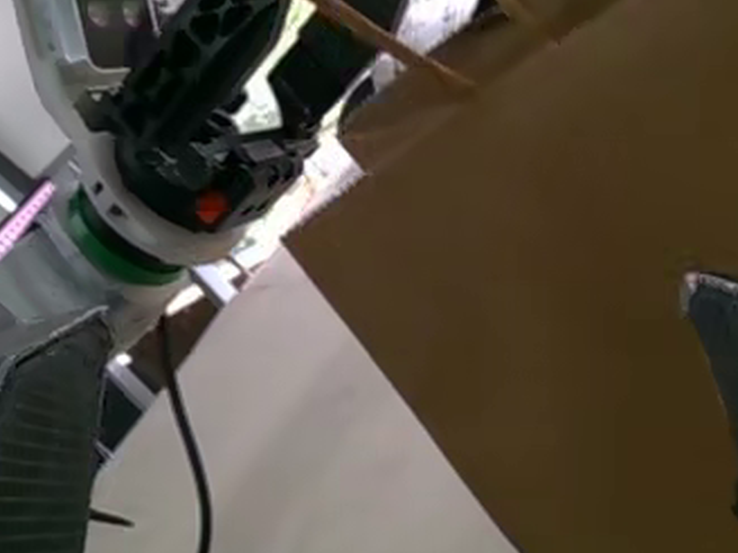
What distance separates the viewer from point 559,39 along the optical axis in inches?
6.30

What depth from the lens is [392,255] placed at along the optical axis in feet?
0.641

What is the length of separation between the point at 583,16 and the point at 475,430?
9.7cm

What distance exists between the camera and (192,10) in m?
0.258

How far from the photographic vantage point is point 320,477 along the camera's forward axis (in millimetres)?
412

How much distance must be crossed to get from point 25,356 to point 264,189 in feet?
0.790

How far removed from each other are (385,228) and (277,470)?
0.923ft

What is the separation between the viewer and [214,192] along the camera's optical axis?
313 millimetres

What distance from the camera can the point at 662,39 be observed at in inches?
5.91

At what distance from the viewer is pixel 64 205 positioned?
332 mm

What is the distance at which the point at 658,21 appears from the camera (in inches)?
5.85

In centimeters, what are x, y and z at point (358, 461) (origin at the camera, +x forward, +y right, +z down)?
(39.8, -0.5, 8.3)

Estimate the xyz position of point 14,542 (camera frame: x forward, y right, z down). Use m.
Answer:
(0.073, -0.030, 0.022)

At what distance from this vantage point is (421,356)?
0.205 metres

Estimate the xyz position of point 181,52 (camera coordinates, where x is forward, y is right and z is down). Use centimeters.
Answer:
(26.0, -5.6, -6.7)
